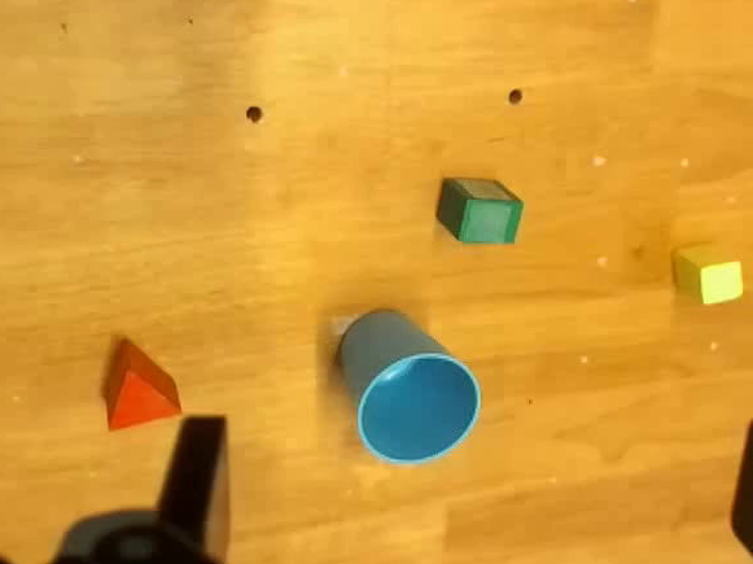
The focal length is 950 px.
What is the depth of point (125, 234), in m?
0.579
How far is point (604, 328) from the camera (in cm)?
69.5
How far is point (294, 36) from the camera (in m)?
0.548
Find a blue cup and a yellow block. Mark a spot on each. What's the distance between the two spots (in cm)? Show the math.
Blue cup: pixel (412, 387), depth: about 66.1 cm
Yellow block: pixel (706, 274), depth: about 66.2 cm
Offset across the image: about 21.9 cm
Depth offset = 66.2 - 66.1 = 0.1 cm
Total distance = sqrt(offset across the image^2 + depth offset^2) = sqrt(21.9^2 + 0.1^2) = 21.9 cm
